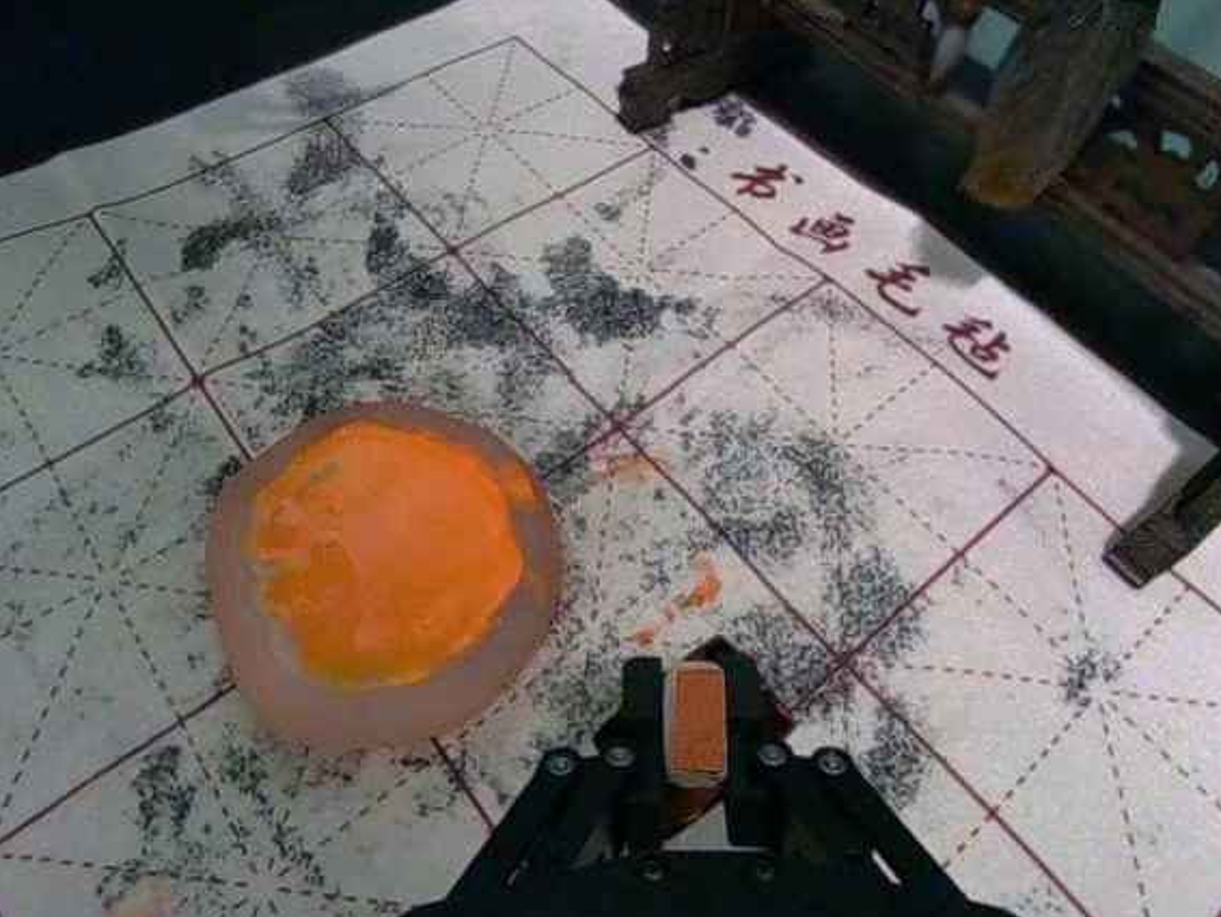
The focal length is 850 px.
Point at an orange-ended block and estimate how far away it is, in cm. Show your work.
Location: (697, 721)
Endpoints: (695, 661), (695, 788)
Size in the image = 788 − 661 = 127 px
Actual size ≈ 2.0 cm
Distance from the camera = focal length × actual size ÷ size in the image = 850 × 2.0 ÷ 127 = 13.4 cm
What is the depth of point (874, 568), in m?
0.249
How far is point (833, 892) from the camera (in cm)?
9.7
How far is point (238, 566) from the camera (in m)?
0.231
